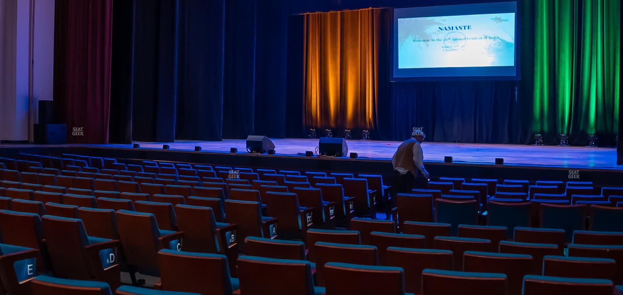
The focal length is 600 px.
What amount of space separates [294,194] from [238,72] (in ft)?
50.1

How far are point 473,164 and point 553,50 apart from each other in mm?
10047

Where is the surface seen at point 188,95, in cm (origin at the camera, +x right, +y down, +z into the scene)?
(-400, -170, 1974)

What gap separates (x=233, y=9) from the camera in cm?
2067

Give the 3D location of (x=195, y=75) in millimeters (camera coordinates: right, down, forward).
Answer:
(-3765, -2338, 19710)

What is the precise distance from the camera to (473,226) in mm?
4589

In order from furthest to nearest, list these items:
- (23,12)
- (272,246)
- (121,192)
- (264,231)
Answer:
1. (23,12)
2. (121,192)
3. (264,231)
4. (272,246)

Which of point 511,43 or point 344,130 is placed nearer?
point 511,43

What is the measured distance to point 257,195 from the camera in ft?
20.3

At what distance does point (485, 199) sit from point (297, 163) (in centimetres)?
500

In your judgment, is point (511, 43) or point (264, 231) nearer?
point (264, 231)

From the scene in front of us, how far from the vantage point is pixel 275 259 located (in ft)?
10.2

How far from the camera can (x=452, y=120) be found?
20.1 meters

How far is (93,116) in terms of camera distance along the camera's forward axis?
16.9 metres

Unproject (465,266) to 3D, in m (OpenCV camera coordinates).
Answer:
(0.88, 0.68, 3.45)

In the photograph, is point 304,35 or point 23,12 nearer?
point 23,12

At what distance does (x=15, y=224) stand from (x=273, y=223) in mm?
2049

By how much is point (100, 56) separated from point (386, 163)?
10096 millimetres

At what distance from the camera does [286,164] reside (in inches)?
463

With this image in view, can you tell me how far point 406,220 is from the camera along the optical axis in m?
6.27

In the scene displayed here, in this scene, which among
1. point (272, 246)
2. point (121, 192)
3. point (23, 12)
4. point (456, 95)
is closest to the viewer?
point (272, 246)

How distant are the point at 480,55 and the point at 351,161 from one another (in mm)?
8817

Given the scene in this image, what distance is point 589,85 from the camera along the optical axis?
59.6ft
